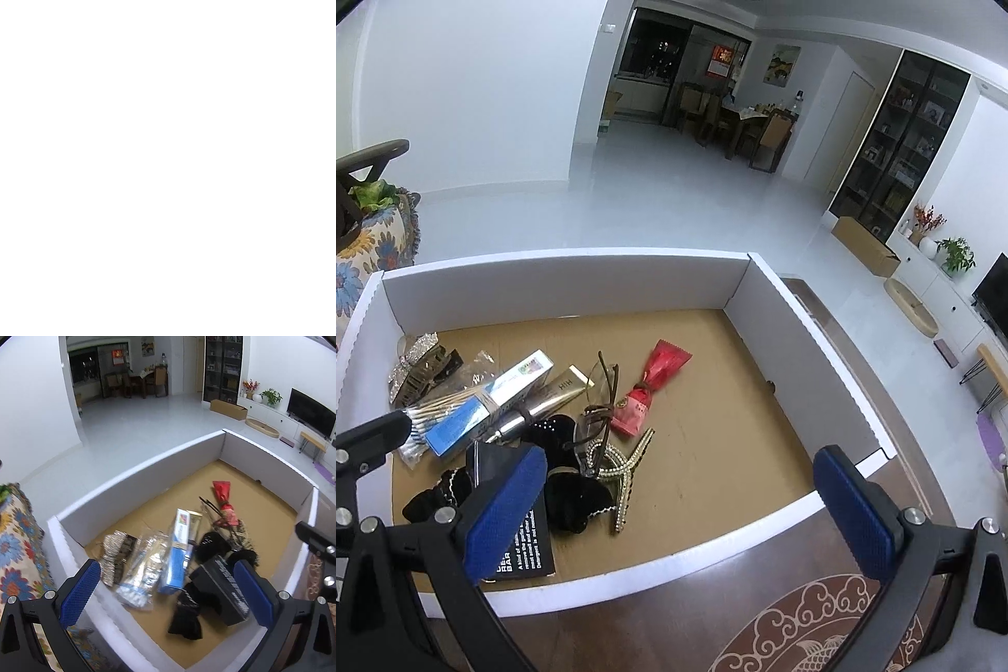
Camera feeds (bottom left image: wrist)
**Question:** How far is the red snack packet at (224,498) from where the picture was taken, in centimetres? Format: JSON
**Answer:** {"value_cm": 31.9}

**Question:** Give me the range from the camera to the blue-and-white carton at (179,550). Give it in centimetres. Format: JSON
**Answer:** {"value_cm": 20.8}

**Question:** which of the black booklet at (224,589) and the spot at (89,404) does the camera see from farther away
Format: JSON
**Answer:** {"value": "spot at (89,404)"}

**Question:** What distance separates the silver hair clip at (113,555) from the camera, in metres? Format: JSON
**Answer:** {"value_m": 0.232}

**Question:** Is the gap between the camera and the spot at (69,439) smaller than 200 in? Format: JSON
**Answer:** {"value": true}

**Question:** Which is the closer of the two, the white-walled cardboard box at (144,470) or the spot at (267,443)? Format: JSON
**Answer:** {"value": "white-walled cardboard box at (144,470)"}

